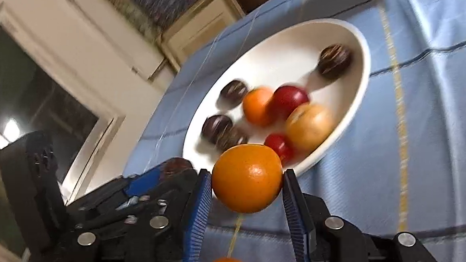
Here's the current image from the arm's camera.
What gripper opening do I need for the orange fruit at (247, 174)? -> The orange fruit at (247, 174): about 3.3 cm.
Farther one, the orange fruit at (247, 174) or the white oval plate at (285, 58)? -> The white oval plate, it's more distant.
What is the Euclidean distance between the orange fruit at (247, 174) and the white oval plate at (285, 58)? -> Estimated: 27.0 cm.
